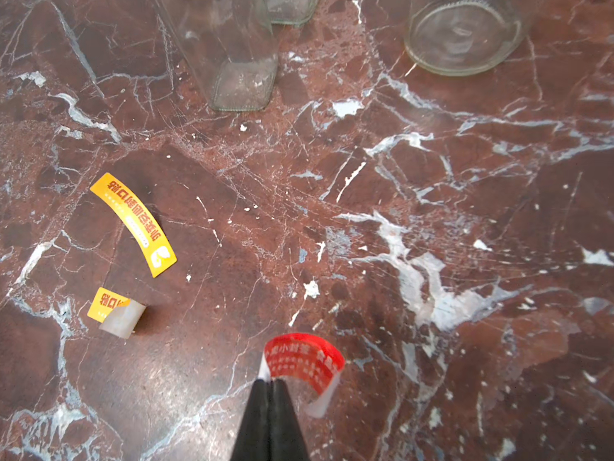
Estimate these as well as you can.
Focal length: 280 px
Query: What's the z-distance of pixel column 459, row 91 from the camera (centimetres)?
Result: 20.4 centimetres
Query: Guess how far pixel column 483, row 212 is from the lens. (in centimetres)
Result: 17.6 centimetres
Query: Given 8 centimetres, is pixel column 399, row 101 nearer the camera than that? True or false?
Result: false
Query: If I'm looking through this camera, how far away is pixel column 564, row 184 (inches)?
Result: 7.0 inches
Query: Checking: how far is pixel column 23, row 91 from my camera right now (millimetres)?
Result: 264 millimetres
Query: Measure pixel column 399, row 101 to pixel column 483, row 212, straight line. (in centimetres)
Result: 8.8 centimetres
